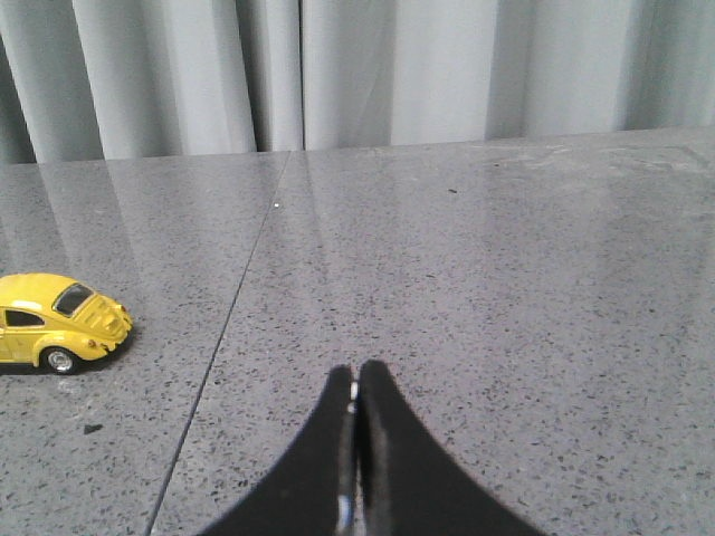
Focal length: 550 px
which way to nudge the arm for the yellow beetle at <58, 323>, left or right
Answer:
Left
